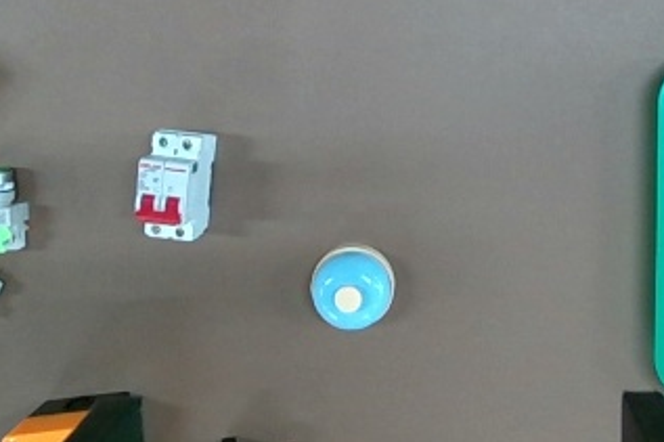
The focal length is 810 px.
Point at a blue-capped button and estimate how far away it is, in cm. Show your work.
Location: (355, 277)
Opposite edges: (352, 246), (352, 329)
Size in the image = 329 - 246 = 83 px
Real size: about 6.1 cm
Depth = focal length * real size / size in the image = 810 * 6.1 / 83 = 59.5 cm
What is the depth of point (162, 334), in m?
0.638
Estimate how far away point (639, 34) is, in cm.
61.6
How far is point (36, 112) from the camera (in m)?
0.627
